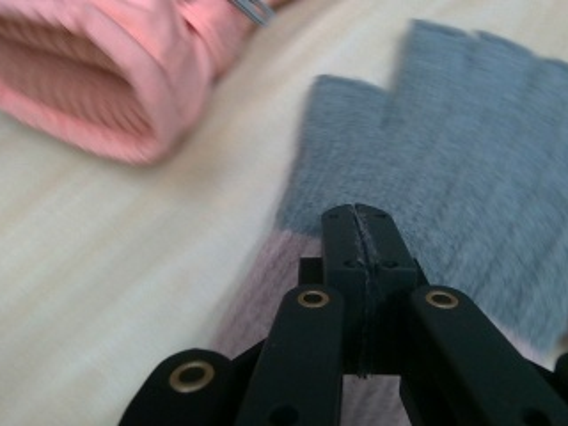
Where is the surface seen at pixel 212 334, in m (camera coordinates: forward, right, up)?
(0.116, -0.021, -0.036)

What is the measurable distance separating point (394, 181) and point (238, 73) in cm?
7.9

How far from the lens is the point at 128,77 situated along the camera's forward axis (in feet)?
0.349

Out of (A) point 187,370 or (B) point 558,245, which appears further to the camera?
(B) point 558,245

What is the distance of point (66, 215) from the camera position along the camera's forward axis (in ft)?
0.462

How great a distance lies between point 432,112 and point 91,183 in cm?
12.5

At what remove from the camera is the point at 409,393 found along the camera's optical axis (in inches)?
2.83

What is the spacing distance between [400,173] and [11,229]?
0.133 m

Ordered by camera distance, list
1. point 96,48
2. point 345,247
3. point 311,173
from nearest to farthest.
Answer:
point 345,247 → point 96,48 → point 311,173

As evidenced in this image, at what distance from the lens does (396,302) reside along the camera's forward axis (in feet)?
0.250

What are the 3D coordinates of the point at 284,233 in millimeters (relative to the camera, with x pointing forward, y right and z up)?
(120, 1, -6)

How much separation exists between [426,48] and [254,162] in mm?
84

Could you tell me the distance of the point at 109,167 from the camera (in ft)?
0.479

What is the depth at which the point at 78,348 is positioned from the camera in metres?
0.124

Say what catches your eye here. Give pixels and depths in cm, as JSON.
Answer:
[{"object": "grey knit glove", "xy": [494, 167], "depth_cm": 11.8}]

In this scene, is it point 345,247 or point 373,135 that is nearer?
point 345,247

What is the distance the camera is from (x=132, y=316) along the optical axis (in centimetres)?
12.5

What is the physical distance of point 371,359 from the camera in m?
0.077
